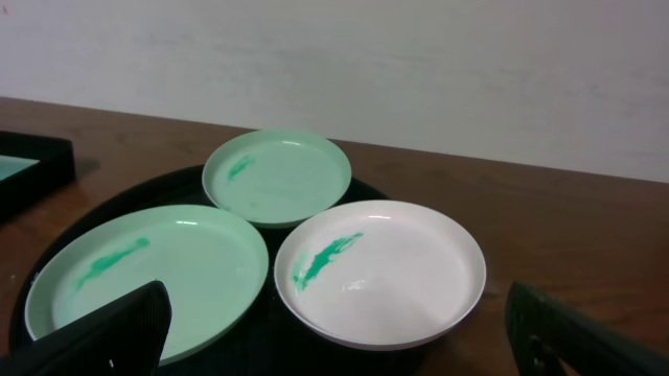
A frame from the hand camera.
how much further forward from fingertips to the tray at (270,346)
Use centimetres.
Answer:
11.8 centimetres
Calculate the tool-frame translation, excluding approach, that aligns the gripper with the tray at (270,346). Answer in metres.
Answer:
left by 0.049 metres, down by 0.154 metres
